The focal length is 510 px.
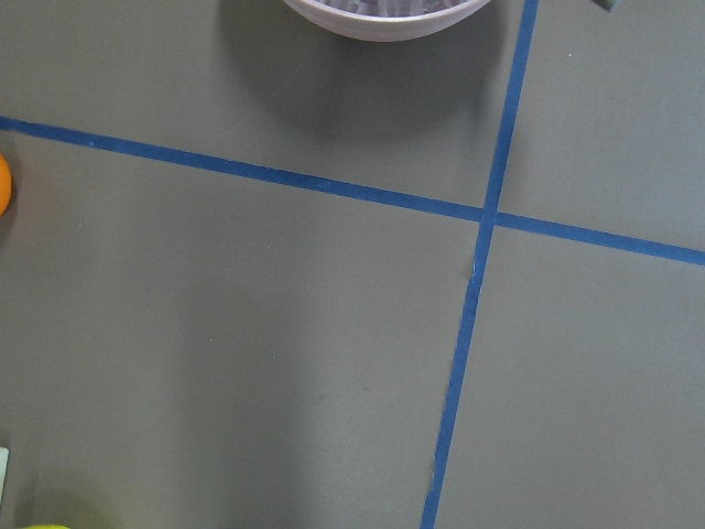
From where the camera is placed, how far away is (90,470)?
36.6 centimetres

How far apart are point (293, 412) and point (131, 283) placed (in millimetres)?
148

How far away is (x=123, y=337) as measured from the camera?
36.5cm

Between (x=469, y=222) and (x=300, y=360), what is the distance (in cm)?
15.8

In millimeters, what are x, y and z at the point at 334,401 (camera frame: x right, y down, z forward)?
(-14, 100, 368)

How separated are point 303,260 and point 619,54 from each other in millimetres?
273

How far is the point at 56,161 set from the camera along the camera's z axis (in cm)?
36.2

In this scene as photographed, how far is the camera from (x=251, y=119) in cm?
36.3

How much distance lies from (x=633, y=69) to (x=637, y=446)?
275mm

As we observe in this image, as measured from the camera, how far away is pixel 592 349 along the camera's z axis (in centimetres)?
37.1

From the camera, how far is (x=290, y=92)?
1.193 ft

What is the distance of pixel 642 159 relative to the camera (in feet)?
1.211

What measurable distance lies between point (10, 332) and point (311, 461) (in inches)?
9.23

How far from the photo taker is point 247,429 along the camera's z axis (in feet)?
1.205

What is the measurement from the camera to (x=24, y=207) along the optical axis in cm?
36.2

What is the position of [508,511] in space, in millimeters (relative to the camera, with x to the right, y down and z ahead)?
(113, 182, 371)

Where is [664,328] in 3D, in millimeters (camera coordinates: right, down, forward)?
(227, 48, 371)

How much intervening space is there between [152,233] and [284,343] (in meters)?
0.123
